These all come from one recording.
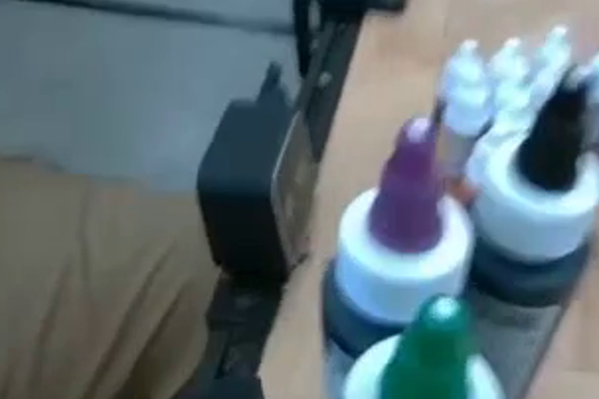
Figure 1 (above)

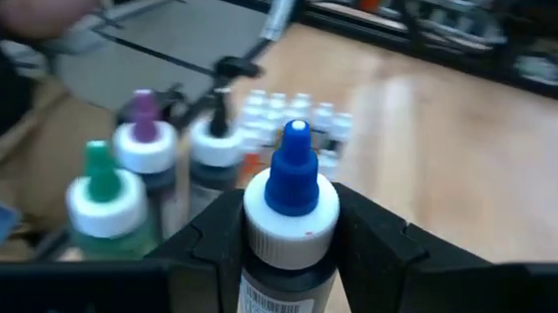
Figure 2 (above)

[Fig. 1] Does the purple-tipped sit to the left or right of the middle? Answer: right
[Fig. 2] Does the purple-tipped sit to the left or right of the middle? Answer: left
